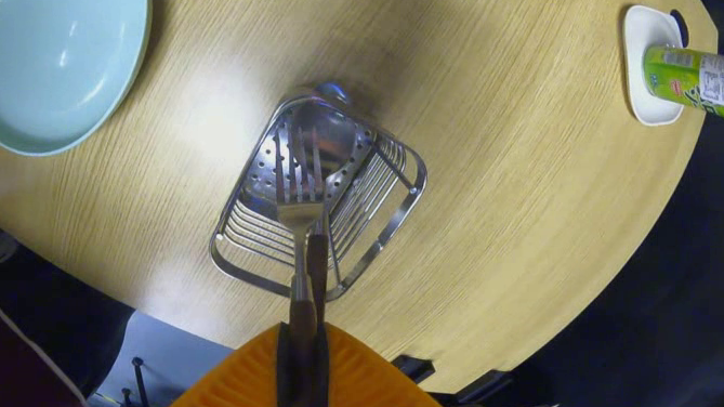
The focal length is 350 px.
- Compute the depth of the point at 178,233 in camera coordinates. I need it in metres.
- about 0.263 metres
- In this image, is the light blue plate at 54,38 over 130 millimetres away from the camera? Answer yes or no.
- yes
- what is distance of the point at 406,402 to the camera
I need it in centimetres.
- about 8.7 centimetres
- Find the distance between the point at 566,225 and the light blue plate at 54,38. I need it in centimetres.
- about 49.4 centimetres
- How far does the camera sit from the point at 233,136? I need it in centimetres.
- about 23.4 centimetres
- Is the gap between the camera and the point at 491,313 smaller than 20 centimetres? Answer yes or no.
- no
